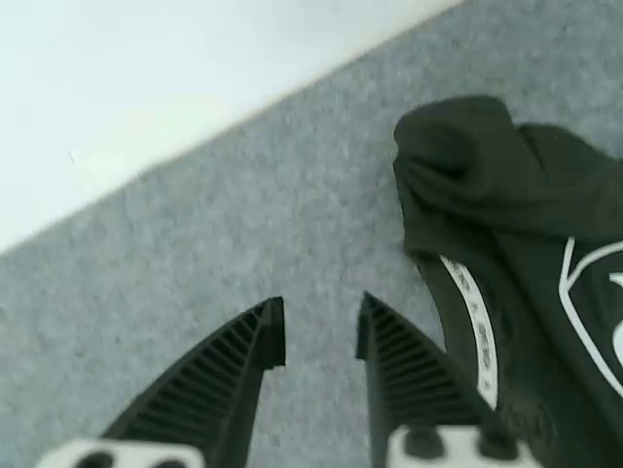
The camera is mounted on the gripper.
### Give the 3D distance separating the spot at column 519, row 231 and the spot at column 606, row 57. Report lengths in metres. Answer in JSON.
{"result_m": 0.137}

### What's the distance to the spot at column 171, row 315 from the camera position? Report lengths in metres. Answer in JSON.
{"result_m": 0.331}

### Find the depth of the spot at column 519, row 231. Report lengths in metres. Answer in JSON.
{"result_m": 0.250}

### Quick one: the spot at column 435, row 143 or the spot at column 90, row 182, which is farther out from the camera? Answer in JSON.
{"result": "spot at column 90, row 182"}

